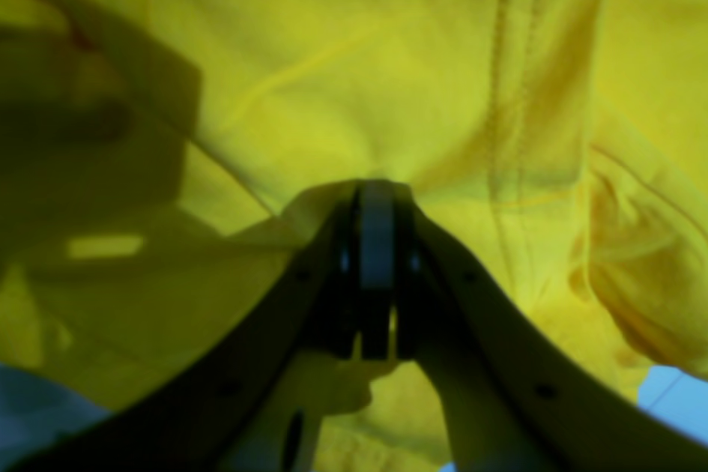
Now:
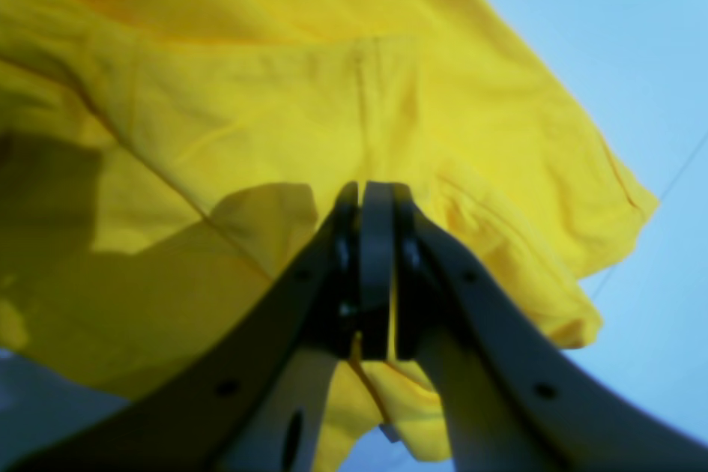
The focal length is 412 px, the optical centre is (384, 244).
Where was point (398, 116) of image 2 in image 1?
[558, 54]
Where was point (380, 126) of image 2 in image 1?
[527, 70]
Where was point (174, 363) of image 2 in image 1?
hidden
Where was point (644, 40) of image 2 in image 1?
out of view
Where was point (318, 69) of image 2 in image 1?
out of view
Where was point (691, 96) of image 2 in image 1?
out of view
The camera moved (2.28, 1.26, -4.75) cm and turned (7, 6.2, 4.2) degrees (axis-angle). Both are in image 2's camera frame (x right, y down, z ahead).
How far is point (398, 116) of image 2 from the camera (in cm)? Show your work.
Same point in image 1: (558, 54)
Lens distortion: small
With the camera's turn undone = (558, 54) rotated by (-7, -6.2, -4.2) degrees = (490, 108)
Shift in x = 490 - 398 = 92 px
Pixels from centre = 490 - 384 = 106 px
Depth = (focal length × move right - pixels from centre × move ahead) / shift = (412 × 2.28 - 106 × (-4.75)) / 92 = (939.36 - (-503.5)) / 92 = 1442.86 / 92 = 15.7 cm
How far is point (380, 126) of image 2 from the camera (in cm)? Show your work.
Same point in image 1: (527, 70)
Lens distortion: small
With the camera's turn undone = (527, 70) rotated by (-7, -6.2, -4.2) degrees = (463, 123)
Shift in x = 463 - 380 = 83 px
Pixels from centre = 463 - 384 = 79 px
Depth = (focal length × move right - pixels from centre × move ahead) / shift = (412 × 2.28 - 79 × (-4.75)) / 83 = (939.36 - (-375.25)) / 83 = 1314.61 / 83 = 15.8 cm
